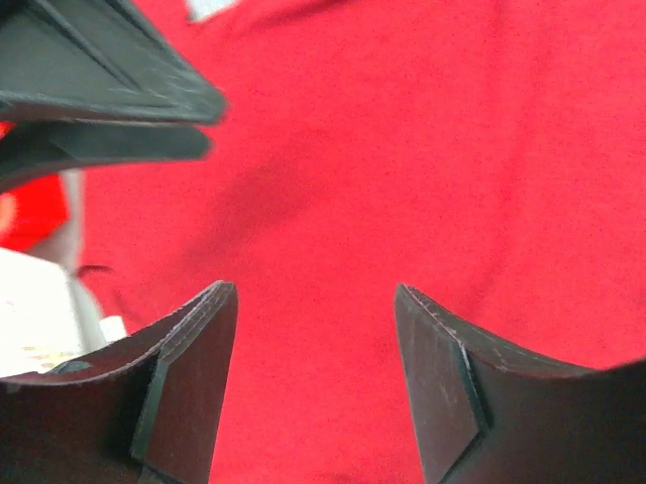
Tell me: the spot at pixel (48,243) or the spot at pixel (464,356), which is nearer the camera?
The spot at pixel (464,356) is closest.

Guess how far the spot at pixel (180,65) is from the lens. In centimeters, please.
16 cm, roughly.

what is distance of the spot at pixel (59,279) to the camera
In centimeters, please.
The camera is 48 cm from the spot at pixel (59,279).

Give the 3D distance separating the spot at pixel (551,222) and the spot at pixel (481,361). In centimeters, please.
~24 cm

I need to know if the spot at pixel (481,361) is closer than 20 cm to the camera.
yes

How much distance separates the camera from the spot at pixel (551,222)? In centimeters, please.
27 cm or so.

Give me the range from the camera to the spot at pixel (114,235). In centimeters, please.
It's roughly 46 cm from the lens.

